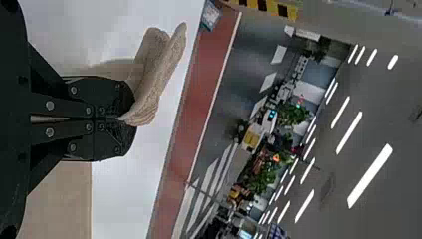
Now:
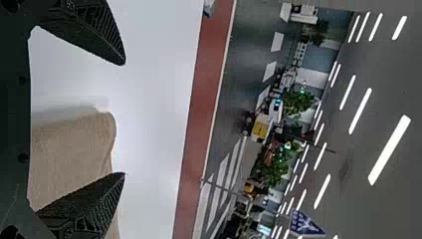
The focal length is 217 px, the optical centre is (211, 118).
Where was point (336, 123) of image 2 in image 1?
[326, 142]
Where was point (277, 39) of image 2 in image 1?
[279, 51]
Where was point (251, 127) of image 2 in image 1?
[242, 136]
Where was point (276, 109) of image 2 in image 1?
[269, 119]
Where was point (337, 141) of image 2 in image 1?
[324, 160]
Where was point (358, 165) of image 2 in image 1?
[340, 186]
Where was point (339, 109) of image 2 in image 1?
[331, 127]
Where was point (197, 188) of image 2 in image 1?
[182, 188]
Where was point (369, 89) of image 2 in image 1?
[361, 112]
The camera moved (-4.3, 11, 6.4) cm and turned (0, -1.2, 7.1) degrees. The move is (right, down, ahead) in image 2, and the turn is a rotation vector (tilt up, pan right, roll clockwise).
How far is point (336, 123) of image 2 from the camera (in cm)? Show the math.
Match in image 1: (326, 142)
Lens distortion: small
With the camera's turn undone = (326, 142) rotated by (0, 1.2, -7.1) degrees = (334, 127)
Shift in y = 127 - 123 = 4 px, too small to triangulate
Depth by eye ~ 770.8 cm
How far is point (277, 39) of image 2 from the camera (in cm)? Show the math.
Match in image 1: (279, 51)
Lens distortion: small
With the camera's turn undone = (279, 51) rotated by (0, 1.2, -7.1) degrees = (275, 42)
Shift in y = 42 - 39 = 3 px, too small to triangulate
Depth by eye ~ 656.5 cm
